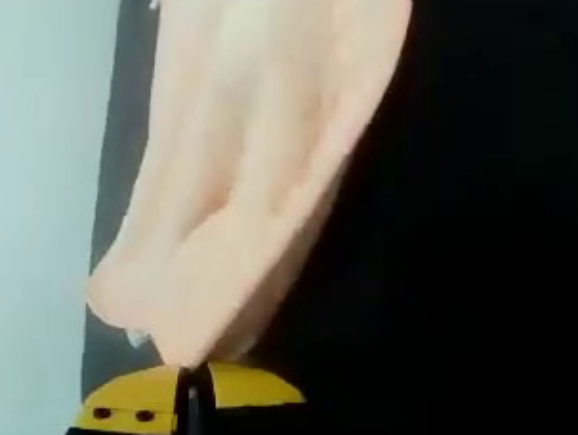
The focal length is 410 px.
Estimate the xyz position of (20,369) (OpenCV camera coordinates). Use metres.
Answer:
(-0.378, 0.238, 0.469)

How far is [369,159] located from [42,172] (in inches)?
20.16

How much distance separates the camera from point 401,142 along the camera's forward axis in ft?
0.45

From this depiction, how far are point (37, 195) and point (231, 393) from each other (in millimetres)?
524

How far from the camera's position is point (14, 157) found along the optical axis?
1.518ft

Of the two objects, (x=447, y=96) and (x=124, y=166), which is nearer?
(x=447, y=96)

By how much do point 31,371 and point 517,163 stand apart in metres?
0.63

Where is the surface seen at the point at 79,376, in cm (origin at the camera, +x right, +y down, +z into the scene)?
(-30.7, 25.6, 52.9)

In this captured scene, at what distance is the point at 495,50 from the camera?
4.27 inches

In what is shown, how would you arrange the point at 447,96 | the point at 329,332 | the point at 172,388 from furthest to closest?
the point at 329,332 → the point at 447,96 → the point at 172,388

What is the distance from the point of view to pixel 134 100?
1.358ft

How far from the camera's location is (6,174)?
0.46 meters

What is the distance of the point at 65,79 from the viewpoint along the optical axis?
1.653 ft

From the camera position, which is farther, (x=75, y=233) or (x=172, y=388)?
(x=75, y=233)

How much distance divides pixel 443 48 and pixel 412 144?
3.5 centimetres

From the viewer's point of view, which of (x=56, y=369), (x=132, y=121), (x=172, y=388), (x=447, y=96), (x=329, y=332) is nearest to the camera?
(x=172, y=388)

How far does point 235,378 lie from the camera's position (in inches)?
4.00

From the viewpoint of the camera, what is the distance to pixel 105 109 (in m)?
0.55

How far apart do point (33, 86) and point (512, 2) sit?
58.7 cm

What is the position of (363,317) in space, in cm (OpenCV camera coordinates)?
(2.9, 3.7, 14.6)

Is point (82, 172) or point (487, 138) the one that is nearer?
point (487, 138)

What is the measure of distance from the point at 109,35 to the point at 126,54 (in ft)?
0.37

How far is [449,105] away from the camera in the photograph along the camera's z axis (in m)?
0.12
